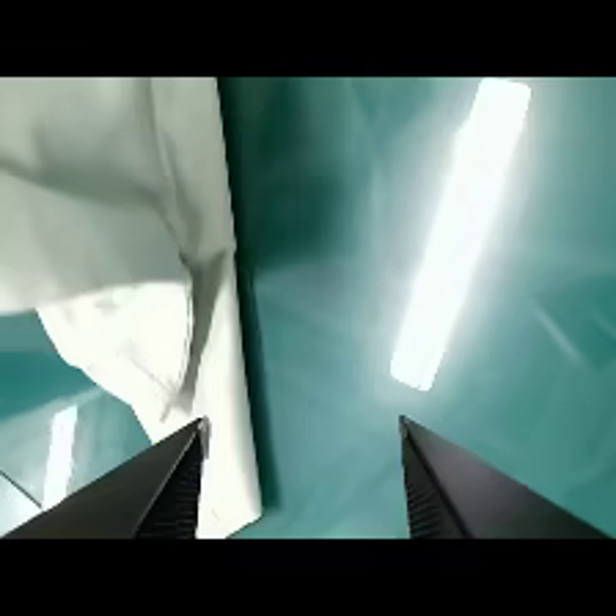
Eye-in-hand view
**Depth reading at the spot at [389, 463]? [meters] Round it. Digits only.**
0.29

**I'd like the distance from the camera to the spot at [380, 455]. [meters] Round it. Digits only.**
0.30

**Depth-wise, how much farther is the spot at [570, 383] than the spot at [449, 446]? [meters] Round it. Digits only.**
0.09

